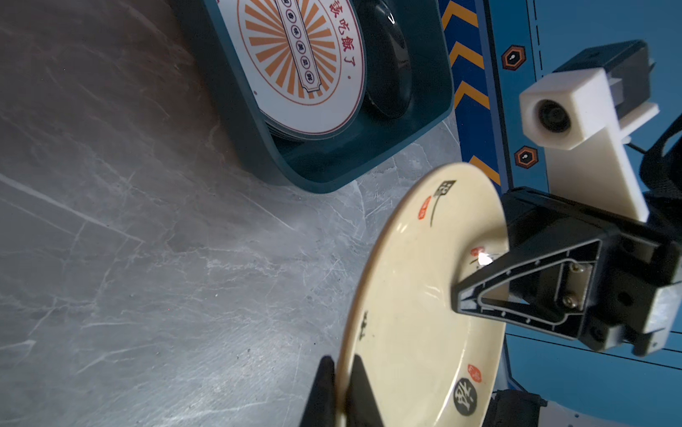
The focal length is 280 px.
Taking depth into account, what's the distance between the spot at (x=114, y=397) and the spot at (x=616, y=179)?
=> 12.6 in.
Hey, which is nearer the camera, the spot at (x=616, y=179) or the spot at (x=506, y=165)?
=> The spot at (x=616, y=179).
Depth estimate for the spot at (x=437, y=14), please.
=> 15.3 in.
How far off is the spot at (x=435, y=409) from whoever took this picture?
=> 6.1 in.
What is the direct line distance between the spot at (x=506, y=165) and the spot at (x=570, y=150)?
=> 21.4 in.
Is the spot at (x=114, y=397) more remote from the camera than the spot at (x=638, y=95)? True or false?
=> True.
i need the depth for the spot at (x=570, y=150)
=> 6.5 in.
